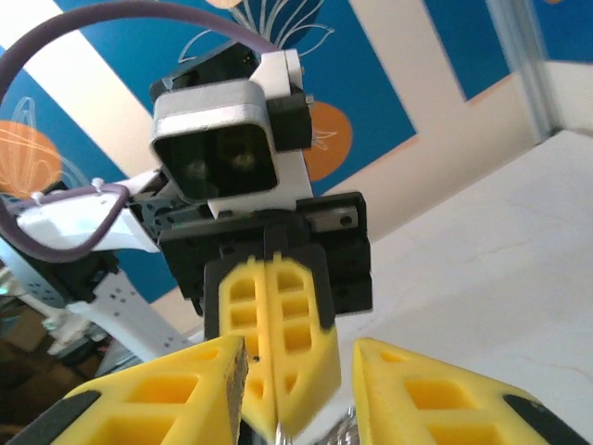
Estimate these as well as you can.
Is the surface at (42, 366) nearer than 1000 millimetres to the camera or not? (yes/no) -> no
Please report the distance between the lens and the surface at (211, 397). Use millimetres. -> approximately 63 millimetres
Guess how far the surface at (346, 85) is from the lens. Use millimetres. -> approximately 687 millimetres
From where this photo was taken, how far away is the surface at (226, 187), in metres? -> approximately 0.150 metres
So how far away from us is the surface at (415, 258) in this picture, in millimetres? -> approximately 664 millimetres
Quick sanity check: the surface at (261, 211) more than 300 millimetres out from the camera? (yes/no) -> no
